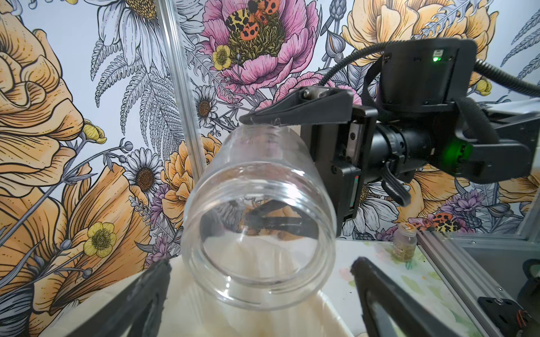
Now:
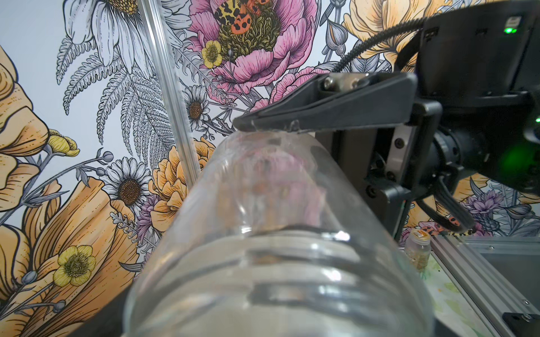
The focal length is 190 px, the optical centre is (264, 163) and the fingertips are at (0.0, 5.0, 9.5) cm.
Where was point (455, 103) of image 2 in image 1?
[406, 109]
